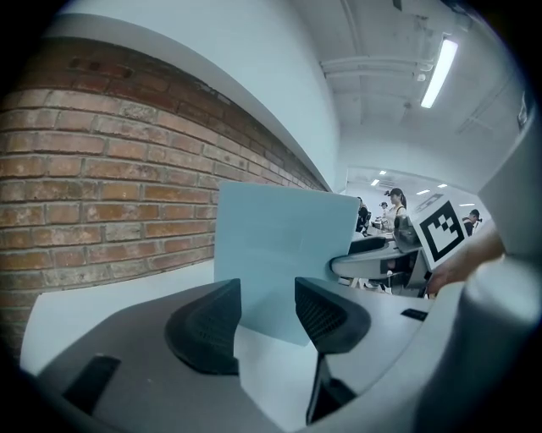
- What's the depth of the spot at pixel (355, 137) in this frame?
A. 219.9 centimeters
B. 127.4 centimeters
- A.
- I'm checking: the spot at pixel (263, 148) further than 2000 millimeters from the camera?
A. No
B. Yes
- A.
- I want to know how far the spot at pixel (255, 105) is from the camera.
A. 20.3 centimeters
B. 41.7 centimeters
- B.
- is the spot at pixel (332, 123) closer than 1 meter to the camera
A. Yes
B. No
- B.
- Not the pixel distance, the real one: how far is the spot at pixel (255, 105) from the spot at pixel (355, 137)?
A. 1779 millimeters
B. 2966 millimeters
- B.
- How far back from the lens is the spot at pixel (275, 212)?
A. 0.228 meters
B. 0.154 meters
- B.
